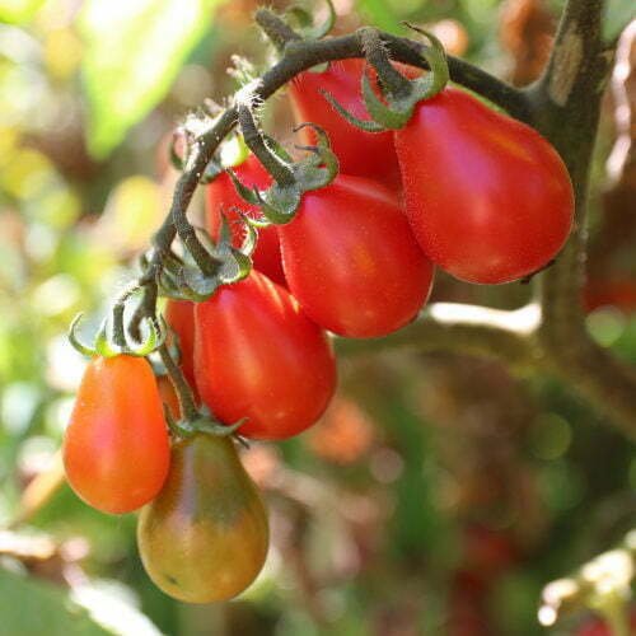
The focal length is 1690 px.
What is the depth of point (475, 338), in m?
0.45
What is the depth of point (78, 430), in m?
0.38
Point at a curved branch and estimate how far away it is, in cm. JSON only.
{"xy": [290, 70], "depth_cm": 36.8}
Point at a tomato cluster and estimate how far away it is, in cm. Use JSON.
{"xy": [293, 312], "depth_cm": 38.3}
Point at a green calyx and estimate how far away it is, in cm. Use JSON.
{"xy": [394, 84], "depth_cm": 35.4}
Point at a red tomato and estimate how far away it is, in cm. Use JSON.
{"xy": [481, 190], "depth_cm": 34.7}
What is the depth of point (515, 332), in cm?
44.7
